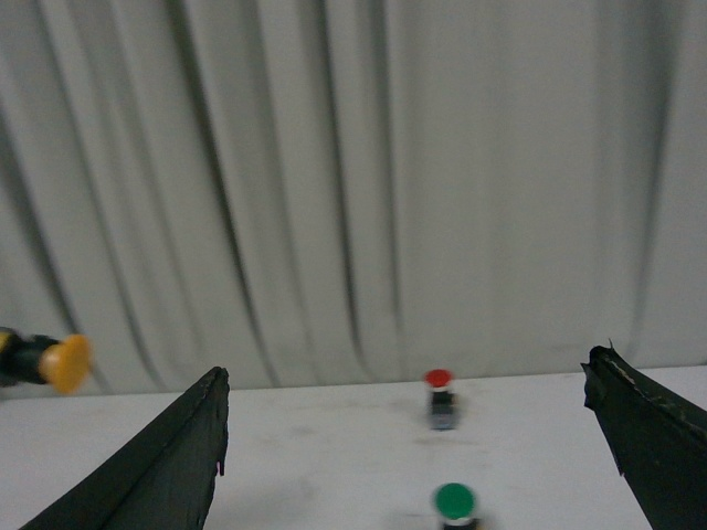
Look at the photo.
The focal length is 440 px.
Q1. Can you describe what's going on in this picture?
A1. Two dark gripper fingers reach in from the sides over a white surface, with pale grey curtains hanging behind it. Red-topped and green-topped button-like objects stand on the surface between the fingers. At the left edge, a similar object with a yellow-orange cap lies sideways, partly cut off by the frame.

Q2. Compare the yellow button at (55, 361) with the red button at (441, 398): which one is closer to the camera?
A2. the yellow button

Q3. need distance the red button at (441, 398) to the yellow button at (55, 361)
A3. approx. 17.5 inches

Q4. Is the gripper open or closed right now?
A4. The gripper is open, with a wide gap between its fingers.

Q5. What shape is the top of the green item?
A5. Round, like a flat disc.

